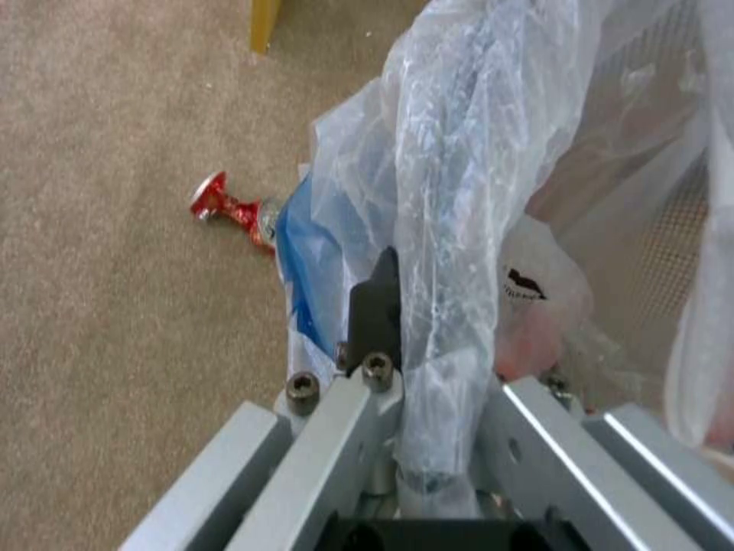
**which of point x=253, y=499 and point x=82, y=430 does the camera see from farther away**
point x=82, y=430

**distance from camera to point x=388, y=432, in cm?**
9.5

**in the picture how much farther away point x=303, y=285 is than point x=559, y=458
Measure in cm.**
9.9

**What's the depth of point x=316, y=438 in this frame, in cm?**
7.6

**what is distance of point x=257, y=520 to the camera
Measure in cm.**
6.2

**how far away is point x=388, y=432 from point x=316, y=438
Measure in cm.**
2.5

